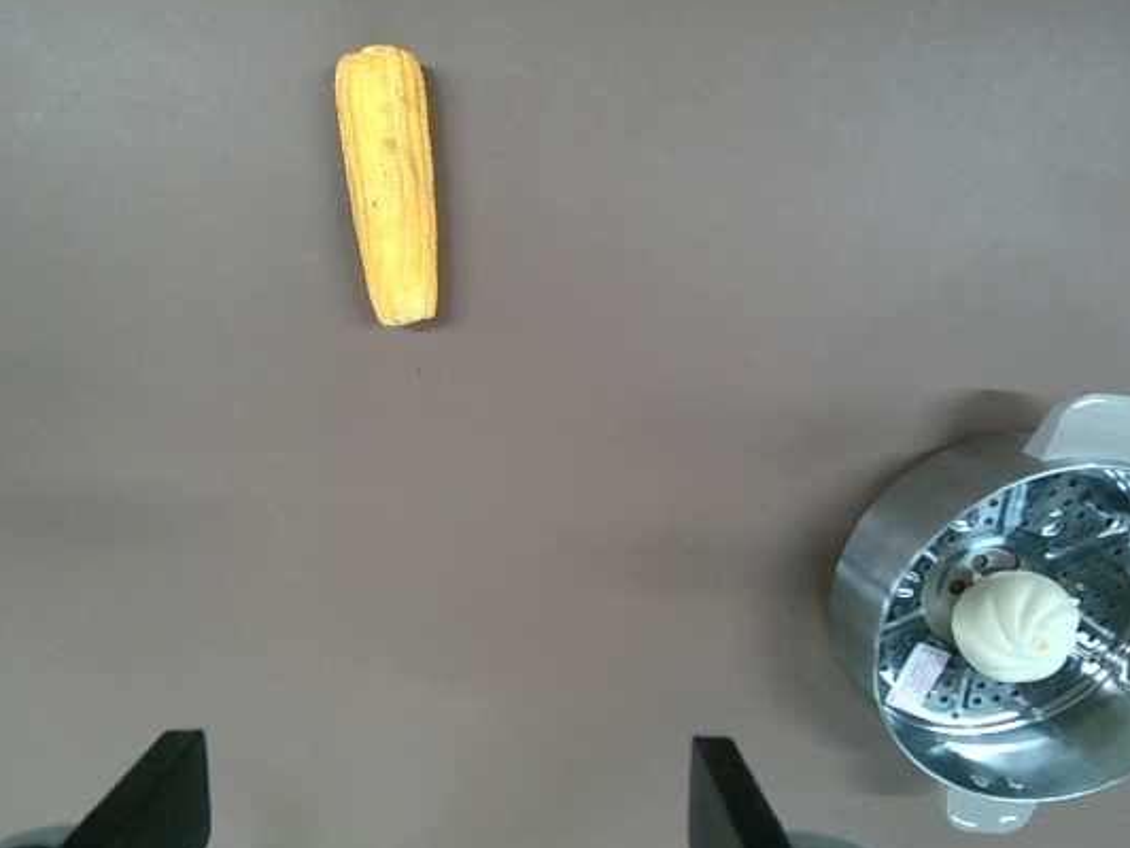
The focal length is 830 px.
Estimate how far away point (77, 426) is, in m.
0.549
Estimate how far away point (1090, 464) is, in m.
0.482
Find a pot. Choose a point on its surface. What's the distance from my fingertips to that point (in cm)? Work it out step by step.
Where the fingertips would meet: pixel (456, 755), depth ≈ 16.4 cm
Pot: pixel (1065, 504), depth ≈ 56.4 cm
Forward = object depth − fingertip depth = 56.4 − 16.4 = 40.0 cm
Right of the fingertips ≈ 39.4 cm
Down from the fingertips ≈ -2.6 cm
Straight-line distance = √(forward² + right² + down²) = √(40.0² + 39.4² + (-2.6)²) = 56.2 cm
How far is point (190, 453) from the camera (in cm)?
55.5
